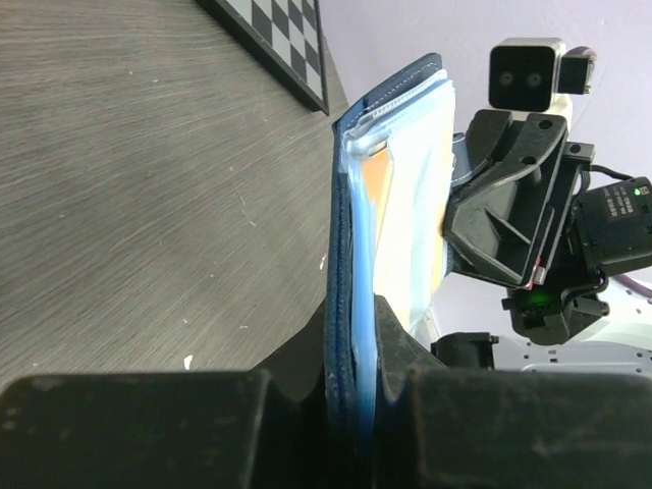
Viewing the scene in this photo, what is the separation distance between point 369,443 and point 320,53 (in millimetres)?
584

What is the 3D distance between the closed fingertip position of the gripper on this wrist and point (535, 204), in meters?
0.145

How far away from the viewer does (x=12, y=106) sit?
0.238 m

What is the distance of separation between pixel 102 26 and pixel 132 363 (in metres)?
0.219

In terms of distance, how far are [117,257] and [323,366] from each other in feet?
0.744

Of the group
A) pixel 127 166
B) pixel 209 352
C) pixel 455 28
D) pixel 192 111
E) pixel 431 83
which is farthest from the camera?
pixel 455 28

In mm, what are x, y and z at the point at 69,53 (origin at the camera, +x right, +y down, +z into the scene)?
(-153, -114, 274)

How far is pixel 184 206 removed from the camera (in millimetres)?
332

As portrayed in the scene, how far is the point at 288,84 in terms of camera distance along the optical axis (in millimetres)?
507

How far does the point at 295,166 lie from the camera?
1.643ft

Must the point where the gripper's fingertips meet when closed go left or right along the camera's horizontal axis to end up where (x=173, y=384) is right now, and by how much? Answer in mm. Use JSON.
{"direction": "left", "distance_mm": 20}

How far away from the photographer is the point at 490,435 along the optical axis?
30 mm

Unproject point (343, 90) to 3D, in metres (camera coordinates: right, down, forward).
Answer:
(0.031, -0.254, 0.723)

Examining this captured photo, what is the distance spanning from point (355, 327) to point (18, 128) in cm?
23.7

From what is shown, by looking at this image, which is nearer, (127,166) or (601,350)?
(127,166)

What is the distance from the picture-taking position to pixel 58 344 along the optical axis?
231 mm

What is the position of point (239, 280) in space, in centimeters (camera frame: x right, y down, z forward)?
(-7.0, 3.0, 37.0)

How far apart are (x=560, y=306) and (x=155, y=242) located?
0.304 metres

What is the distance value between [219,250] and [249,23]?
230 millimetres

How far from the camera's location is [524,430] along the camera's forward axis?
0.030 meters

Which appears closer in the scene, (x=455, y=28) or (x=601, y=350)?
(x=601, y=350)

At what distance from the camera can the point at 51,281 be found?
23.6cm

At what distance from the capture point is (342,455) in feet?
0.242

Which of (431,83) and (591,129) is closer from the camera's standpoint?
(431,83)

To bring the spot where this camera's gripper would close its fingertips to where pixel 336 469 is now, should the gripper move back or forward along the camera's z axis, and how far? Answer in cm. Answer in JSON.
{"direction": "back", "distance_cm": 7.5}

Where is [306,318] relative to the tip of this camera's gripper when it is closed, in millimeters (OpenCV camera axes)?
(-28, 56, 302)

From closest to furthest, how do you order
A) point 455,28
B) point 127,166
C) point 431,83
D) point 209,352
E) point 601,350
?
point 431,83 → point 127,166 → point 209,352 → point 601,350 → point 455,28
